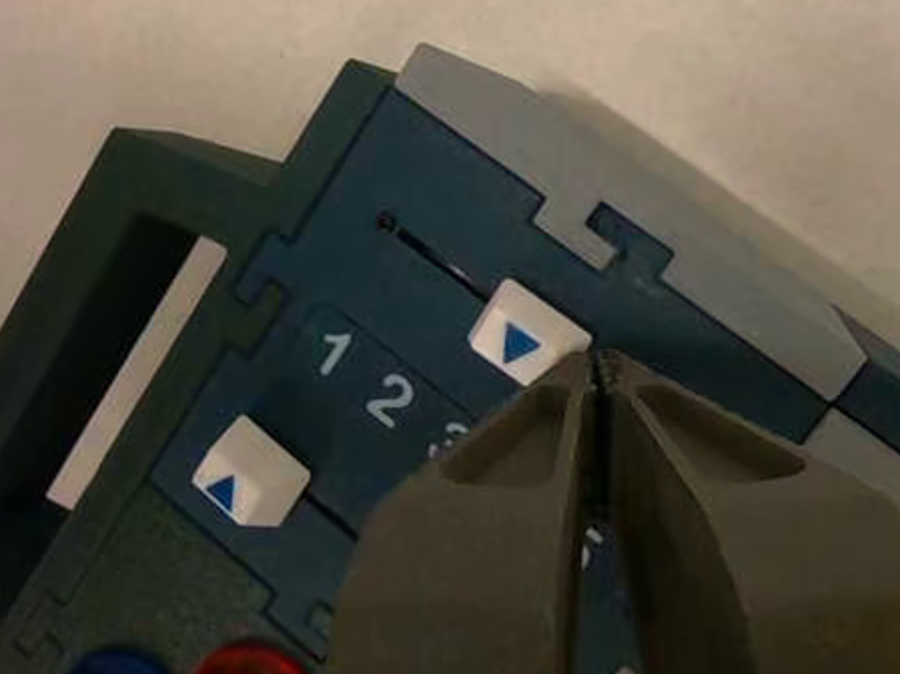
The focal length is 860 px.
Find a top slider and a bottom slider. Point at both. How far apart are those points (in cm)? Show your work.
Top slider: at (528, 340), depth ≈ 15.7 cm
Bottom slider: at (251, 472), depth ≈ 16.0 cm
Difference in the image plane ≈ 5.8 cm
Depth difference = 16.0 - 15.7 = 0.3 cm
Straight-line distance = sqrt(difference in the image plane^2 + depth difference^2) = sqrt(5.8^2 + 0.3^2) = 5.8 cm
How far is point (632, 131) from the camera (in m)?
0.238
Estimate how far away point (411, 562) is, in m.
0.073
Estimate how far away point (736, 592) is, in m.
0.070
